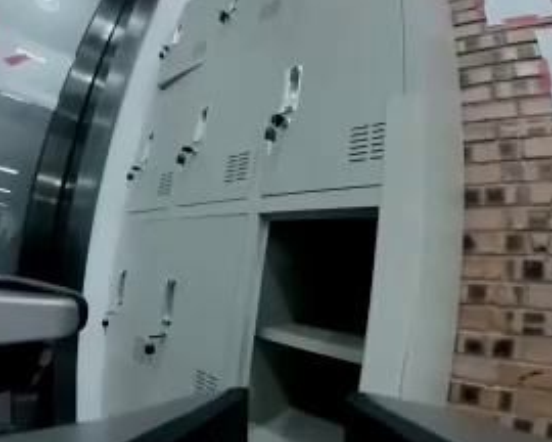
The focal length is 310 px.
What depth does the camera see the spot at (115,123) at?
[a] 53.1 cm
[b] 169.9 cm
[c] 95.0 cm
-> [c] 95.0 cm
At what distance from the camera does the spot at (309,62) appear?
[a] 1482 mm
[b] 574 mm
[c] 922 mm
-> [b] 574 mm
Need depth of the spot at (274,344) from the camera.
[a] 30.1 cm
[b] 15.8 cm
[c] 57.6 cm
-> [c] 57.6 cm
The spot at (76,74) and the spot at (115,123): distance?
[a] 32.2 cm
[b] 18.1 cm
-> [a] 32.2 cm
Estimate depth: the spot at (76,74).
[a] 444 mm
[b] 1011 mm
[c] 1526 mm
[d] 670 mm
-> [b] 1011 mm
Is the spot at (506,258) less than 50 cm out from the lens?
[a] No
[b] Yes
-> [a] No
